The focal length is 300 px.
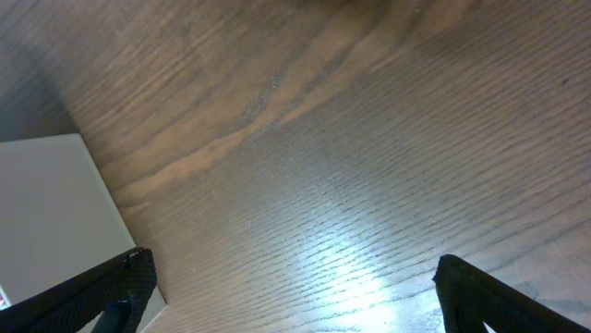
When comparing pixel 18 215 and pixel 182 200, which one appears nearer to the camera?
pixel 18 215

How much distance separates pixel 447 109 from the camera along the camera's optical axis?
0.649 feet

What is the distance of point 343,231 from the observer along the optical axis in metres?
0.233

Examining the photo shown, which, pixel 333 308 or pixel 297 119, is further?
pixel 333 308

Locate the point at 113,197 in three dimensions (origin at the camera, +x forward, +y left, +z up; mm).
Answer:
(279, 168, -30)

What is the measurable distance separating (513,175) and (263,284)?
20.8cm

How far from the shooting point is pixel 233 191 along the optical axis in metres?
0.248

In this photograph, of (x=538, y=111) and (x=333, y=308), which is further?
(x=333, y=308)

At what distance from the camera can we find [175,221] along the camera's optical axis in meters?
0.269

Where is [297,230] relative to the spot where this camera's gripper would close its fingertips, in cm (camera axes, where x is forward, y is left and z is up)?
(14.7, -0.4, -1.8)

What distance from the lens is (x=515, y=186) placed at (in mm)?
198

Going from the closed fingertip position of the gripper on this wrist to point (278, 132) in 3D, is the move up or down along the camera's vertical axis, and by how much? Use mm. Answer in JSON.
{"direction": "up", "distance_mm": 60}

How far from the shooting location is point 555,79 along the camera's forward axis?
0.591ft

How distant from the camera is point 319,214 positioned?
23.5 centimetres

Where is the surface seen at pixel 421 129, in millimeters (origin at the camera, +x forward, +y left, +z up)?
(204, -88, 25)

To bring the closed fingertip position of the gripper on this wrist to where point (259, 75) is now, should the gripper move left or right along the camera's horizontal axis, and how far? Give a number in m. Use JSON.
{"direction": "left", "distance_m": 0.025}

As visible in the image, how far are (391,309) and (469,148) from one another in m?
0.137

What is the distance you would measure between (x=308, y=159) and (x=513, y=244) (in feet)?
0.507

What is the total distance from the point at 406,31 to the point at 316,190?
4.94 inches

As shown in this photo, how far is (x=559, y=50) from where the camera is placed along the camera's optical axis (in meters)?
0.177

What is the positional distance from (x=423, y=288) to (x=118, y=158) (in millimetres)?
279

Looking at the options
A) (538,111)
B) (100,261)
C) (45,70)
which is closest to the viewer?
(538,111)

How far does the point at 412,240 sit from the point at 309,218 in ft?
0.256

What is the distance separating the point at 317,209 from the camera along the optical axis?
234 millimetres

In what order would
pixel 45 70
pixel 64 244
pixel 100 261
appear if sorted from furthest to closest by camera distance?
pixel 45 70 → pixel 100 261 → pixel 64 244

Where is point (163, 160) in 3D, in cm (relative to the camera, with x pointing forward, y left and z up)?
(25.8, 11.1, 0.4)

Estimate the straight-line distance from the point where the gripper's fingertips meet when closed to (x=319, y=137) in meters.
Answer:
0.140
